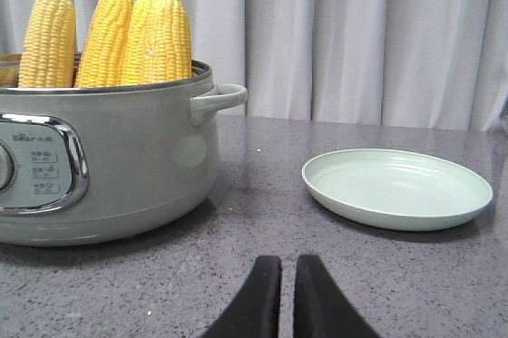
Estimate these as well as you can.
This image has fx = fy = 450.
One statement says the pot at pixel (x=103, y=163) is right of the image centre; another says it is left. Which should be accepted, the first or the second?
the second

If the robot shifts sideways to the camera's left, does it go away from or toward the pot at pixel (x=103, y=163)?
toward

